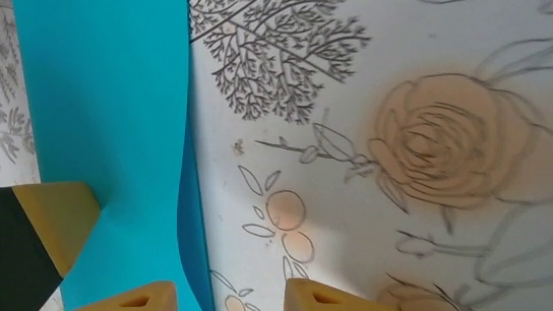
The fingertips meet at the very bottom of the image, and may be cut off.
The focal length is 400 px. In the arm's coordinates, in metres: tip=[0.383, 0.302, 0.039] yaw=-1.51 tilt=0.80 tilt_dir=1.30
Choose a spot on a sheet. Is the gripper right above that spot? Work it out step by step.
Sheet: pixel (373, 45)
Going straight down, the gripper lands at: (288, 265)
Gap right in the picture ≈ 0.019 m
Gap up in the picture ≈ 0.057 m
Picture right, in the arm's axes = (cos(yaw), sin(yaw)) = (cos(-1.51), sin(-1.51)) = (0.061, -0.998)
Picture up, in the arm's axes = (-sin(yaw), cos(yaw)) = (0.998, 0.061)
Move = gap right × picture right + gap up × picture up = 0.019 × (0.061, -0.998) + 0.057 × (0.998, 0.061) = (0.058, -0.015) m
New position = tip + move = (0.383, 0.302) + (0.058, -0.015) = (0.441, 0.287) m
Distance to move = √(0.058² + (-0.015)²) = 0.060 m
Lined up (within 0.02 m)? 0.060 ≥ 0.02, so no
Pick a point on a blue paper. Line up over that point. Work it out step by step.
Blue paper: pixel (102, 14)
Going straight down, the gripper lands at: (288, 265)
Gap right in the picture ≈ -0.081 m
Gap up in the picture ≈ 0.071 m
Picture right, in the arm's axes = (cos(yaw), sin(yaw)) = (cos(-1.51), sin(-1.51)) = (0.061, -0.998)
Picture up, in the arm's axes = (-sin(yaw), cos(yaw)) = (0.998, 0.061)
Move = gap right × picture right + gap up × picture up = -0.081 × (0.061, -0.998) + 0.071 × (0.998, 0.061) = (0.066, 0.085) m
New position = tip + move = (0.383, 0.302) + (0.066, 0.085) = (0.449, 0.387) m
Distance to move = √(0.066² + 0.085²) = 0.108 m
Lined up already (within 0.02 m)? 0.108 ≥ 0.02, so no
